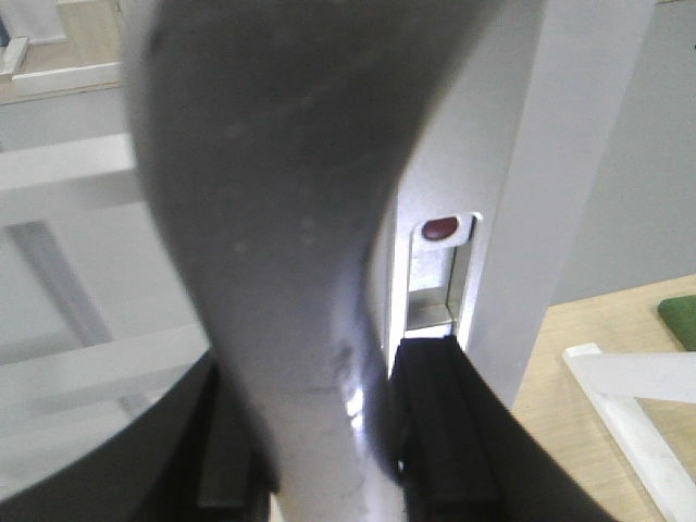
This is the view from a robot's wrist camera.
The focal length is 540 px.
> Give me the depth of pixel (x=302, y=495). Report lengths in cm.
~9.4 cm
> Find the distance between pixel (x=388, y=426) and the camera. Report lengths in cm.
~9.5 cm
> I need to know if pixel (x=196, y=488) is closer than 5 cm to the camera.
no
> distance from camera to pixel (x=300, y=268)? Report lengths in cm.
~6.1 cm
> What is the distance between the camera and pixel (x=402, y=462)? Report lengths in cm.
~9.6 cm
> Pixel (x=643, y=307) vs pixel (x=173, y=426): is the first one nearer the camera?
no
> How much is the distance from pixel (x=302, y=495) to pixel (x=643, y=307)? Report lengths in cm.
~129.0 cm
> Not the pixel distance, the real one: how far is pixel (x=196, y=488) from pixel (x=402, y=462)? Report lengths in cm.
~3.6 cm
